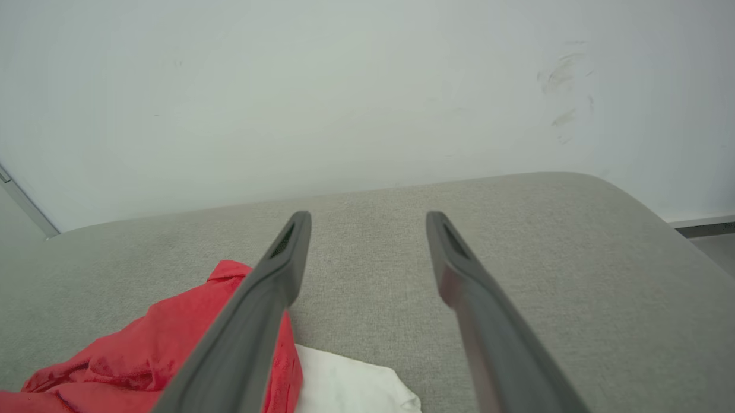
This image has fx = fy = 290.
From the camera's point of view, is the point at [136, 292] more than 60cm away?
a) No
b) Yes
a)

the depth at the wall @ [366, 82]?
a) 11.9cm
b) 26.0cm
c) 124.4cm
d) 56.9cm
d)

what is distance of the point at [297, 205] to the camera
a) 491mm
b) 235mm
a)

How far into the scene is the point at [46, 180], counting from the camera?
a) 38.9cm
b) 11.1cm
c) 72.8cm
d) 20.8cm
c)

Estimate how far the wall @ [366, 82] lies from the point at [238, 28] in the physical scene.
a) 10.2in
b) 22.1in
a)

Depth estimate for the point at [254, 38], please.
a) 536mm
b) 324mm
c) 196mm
a)

